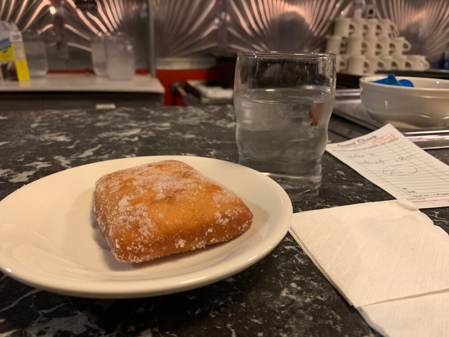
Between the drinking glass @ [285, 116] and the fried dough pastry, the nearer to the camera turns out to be the fried dough pastry.
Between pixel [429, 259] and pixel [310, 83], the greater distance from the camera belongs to pixel [310, 83].
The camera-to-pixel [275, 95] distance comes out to 35.4 centimeters.
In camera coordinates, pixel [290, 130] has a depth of 35.3 centimeters.
